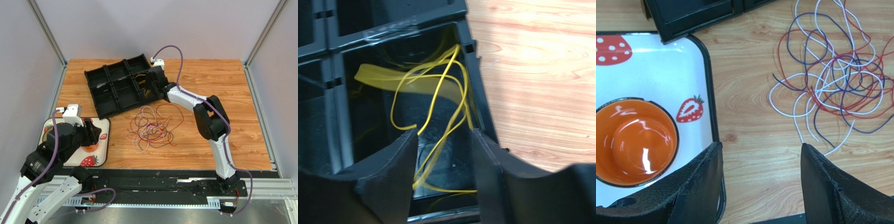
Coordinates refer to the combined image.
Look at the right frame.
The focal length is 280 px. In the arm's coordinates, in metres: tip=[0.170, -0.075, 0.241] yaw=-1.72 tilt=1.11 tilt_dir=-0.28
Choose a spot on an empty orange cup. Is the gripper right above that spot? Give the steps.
Empty orange cup: pixel (628, 142)
Spot straight below the gripper: (716, 166)
Error right in the image: about -0.108 m
Error up in the image: about 0.025 m
Image right, in the arm's axes = (cos(yaw), sin(yaw)) = (cos(-1.72), sin(-1.72)) = (-0.149, -0.989)
Image up, in the arm's axes = (-sin(yaw), cos(yaw)) = (0.989, -0.149)
Move = error right * image right + error up * image up = -0.108 * (-0.149, -0.989) + 0.025 * (0.989, -0.149) = (0.041, 0.103) m
New position = tip + move = (0.170, -0.075) + (0.041, 0.103) = (0.211, 0.028) m
Distance to move = sqrt(0.041^2 + 0.103^2) = 0.111 m
Lined up (within 0.02 m)? 0.111 >= 0.02, so no
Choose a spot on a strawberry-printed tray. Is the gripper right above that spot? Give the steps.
Strawberry-printed tray: pixel (645, 67)
Spot straight below the gripper: (716, 166)
Error right in the image: about -0.100 m
Error up in the image: about 0.126 m
Image right, in the arm's axes = (cos(yaw), sin(yaw)) = (cos(-1.72), sin(-1.72)) = (-0.149, -0.989)
Image up, in the arm's axes = (-sin(yaw), cos(yaw)) = (0.989, -0.149)
Move = error right * image right + error up * image up = -0.100 * (-0.149, -0.989) + 0.126 * (0.989, -0.149) = (0.140, 0.080) m
New position = tip + move = (0.170, -0.075) + (0.140, 0.080) = (0.310, 0.005) m
Distance to move = sqrt(0.140^2 + 0.080^2) = 0.161 m
Lined up (within 0.02 m)? 0.161 >= 0.02, so no
